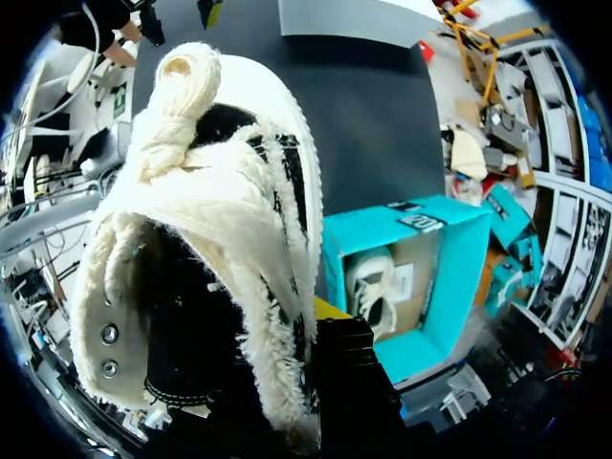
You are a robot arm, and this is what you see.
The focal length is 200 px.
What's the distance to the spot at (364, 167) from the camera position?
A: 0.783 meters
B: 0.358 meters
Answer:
B
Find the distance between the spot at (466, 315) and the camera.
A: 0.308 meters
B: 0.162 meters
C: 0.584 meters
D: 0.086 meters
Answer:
A
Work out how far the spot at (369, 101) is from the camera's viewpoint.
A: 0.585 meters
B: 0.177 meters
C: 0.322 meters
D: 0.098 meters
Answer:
C
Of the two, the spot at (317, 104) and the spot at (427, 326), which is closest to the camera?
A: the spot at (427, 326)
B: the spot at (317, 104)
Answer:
B
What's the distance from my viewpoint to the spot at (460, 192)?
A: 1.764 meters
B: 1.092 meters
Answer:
B
